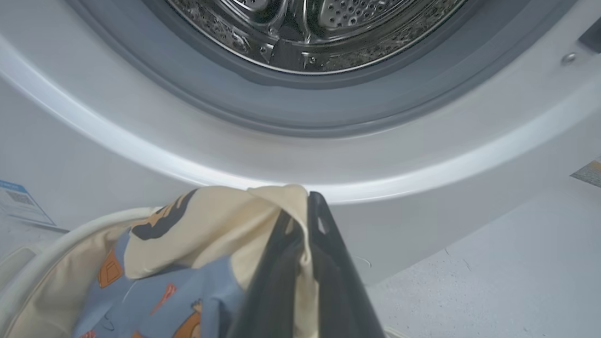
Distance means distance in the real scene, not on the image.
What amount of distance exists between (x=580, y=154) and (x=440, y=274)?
47.7cm

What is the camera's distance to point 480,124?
222 mm

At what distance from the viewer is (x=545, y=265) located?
2.442 ft

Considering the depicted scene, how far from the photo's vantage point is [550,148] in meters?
0.210

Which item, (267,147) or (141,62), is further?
(267,147)

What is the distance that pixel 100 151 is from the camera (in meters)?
0.254

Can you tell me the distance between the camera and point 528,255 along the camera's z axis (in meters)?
0.747

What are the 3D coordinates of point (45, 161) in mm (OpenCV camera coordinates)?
(-259, -7, 274)

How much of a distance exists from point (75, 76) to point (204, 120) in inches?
3.97

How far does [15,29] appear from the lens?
18.1 centimetres

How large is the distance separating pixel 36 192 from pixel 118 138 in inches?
6.90

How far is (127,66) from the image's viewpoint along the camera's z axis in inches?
7.97

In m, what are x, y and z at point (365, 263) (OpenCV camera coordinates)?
(0.105, 0.154, 0.434)

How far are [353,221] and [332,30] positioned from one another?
38.9 centimetres

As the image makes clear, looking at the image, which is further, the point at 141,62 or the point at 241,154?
the point at 241,154

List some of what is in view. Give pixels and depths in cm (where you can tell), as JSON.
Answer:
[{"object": "steel drum", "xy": [303, 12], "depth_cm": 51.3}, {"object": "clothes", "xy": [155, 296]}]

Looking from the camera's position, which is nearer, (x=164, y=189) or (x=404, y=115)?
(x=404, y=115)

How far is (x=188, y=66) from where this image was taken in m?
0.234
